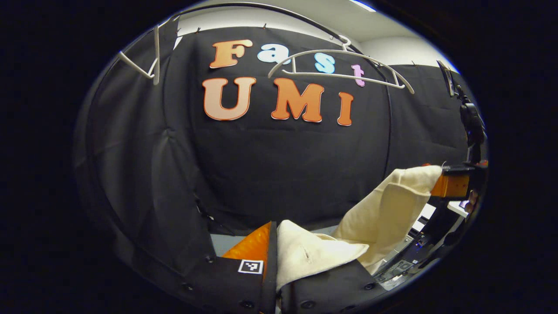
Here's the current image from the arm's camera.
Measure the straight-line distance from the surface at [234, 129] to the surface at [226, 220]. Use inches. 27.2 in.
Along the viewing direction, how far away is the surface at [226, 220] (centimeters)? 83.2 cm.
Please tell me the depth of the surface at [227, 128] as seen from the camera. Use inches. 28.1 in.
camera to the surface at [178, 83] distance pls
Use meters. 0.579 m.
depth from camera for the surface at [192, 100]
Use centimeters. 65.1 cm.
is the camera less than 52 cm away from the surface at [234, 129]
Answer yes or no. No.
